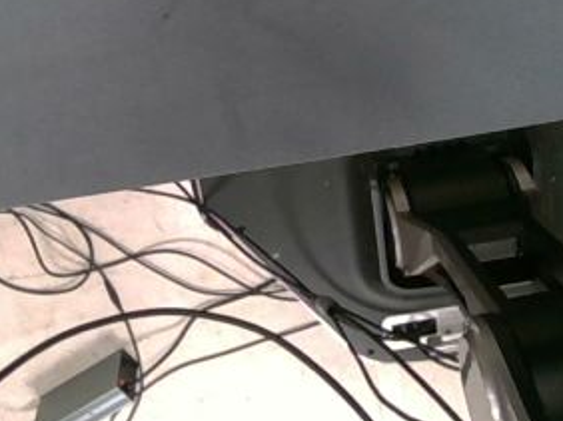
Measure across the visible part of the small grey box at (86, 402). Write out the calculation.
Real size ≈ 10.5 cm
Endpoints: (71, 377), (96, 420)
Apparent size = √((96 - 71)² + (420 - 377)²) = 50 px
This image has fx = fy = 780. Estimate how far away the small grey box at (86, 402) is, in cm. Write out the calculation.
Distance = focal length · real size / apparent size = 780 · 10.5 / 50 = 163.8 cm
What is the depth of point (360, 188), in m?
1.056
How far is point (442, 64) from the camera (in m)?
0.291
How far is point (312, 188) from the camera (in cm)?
105.8
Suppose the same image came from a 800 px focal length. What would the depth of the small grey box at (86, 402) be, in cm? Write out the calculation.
Distance = focal length · real size / apparent size = 800 · 10.5 / 50 = 168.0 cm
